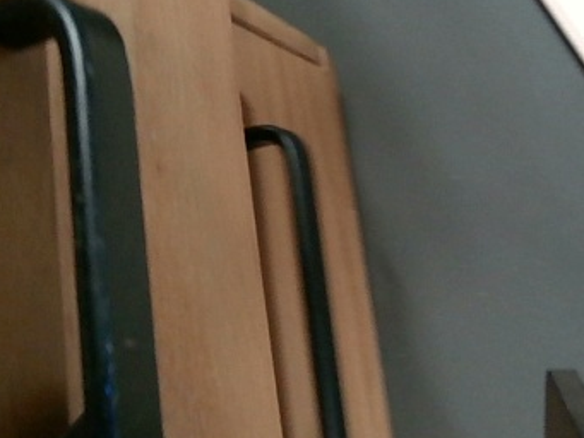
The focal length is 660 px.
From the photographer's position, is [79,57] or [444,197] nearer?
[79,57]

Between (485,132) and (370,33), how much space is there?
0.10 m

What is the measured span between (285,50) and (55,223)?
0.22 m

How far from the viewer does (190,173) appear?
221 mm

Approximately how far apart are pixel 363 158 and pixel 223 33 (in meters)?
0.17

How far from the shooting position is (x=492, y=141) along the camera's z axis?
36.6 cm

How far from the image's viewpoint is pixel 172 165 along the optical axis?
214 millimetres

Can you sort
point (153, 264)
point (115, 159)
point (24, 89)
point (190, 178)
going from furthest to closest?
point (190, 178), point (153, 264), point (24, 89), point (115, 159)

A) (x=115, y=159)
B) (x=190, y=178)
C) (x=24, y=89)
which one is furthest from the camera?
(x=190, y=178)

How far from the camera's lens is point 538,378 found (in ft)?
1.16

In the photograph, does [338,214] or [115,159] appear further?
[338,214]

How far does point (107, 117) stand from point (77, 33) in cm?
2.0

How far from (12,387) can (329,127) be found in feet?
0.86

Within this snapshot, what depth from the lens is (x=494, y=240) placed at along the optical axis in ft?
1.20

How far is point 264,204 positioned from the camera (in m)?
0.30

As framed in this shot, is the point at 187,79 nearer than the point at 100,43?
No

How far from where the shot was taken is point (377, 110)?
402 millimetres

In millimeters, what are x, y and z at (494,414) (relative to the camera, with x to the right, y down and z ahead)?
(112, 109, 364)

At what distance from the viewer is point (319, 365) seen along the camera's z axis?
0.27 m

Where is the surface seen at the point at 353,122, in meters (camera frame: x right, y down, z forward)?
(0.039, -0.061, 0.410)

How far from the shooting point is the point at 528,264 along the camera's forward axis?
1.166ft

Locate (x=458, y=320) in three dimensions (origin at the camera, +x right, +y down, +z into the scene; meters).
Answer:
(0.095, 0.058, 0.375)

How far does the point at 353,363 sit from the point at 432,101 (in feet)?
0.52
